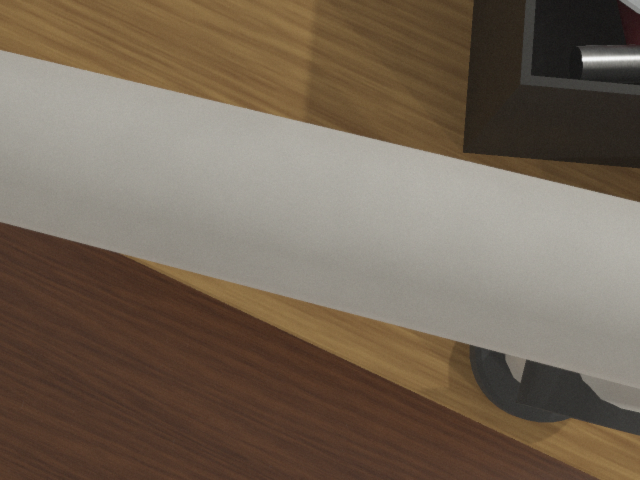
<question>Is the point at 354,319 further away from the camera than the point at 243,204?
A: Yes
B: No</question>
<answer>A</answer>
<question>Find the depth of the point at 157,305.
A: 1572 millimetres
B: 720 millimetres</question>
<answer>A</answer>
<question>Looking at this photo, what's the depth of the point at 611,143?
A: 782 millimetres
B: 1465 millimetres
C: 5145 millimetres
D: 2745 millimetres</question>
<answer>A</answer>
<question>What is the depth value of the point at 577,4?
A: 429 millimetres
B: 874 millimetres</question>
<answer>B</answer>
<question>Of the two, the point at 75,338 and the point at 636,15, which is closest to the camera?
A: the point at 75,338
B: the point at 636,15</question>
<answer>B</answer>
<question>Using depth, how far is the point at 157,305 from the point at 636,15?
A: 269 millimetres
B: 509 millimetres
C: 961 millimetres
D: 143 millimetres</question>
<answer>C</answer>
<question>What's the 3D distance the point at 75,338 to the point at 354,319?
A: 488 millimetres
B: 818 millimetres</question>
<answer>B</answer>
